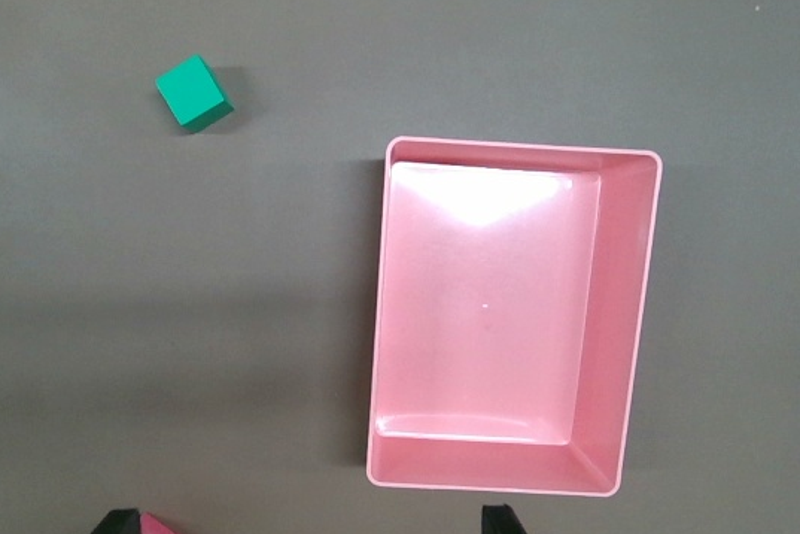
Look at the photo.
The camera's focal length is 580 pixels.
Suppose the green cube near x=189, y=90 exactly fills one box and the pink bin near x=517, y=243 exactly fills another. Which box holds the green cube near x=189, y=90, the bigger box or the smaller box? the smaller box
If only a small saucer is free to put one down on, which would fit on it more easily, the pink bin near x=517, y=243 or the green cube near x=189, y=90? the green cube
